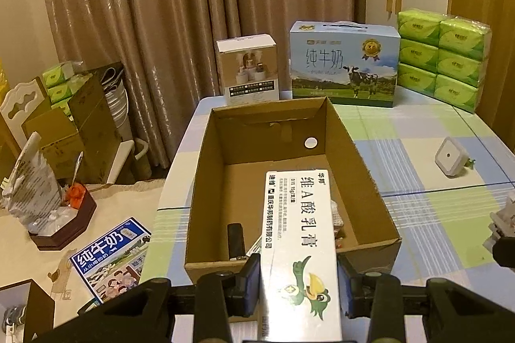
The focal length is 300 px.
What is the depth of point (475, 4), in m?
0.661
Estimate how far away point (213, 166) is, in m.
0.474
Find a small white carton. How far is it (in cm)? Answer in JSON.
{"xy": [300, 287], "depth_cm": 13.3}
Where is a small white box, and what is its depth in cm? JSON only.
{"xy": [249, 76], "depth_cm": 65.6}
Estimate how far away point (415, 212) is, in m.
0.479
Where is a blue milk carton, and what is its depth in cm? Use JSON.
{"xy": [348, 62], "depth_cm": 68.5}
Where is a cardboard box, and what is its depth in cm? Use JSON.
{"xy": [249, 141], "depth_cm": 55.2}
